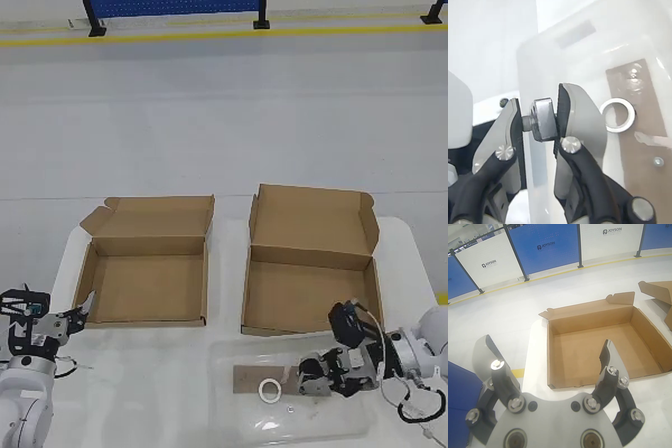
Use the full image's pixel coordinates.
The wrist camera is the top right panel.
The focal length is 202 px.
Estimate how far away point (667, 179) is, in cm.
23.6
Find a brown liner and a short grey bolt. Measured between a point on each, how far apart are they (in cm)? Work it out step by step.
Brown liner: at (652, 156), depth ≈ 25.2 cm
Short grey bolt: at (540, 125), depth ≈ 11.7 cm
Gap in the image plane ≈ 15.5 cm
Depth gap = 25.2 - 11.7 = 13.5 cm
Total distance = √(gap in the image plane² + depth gap²) = √(15.5² + 13.5²) = 20.6 cm
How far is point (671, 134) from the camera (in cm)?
25.0
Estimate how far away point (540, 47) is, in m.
0.324
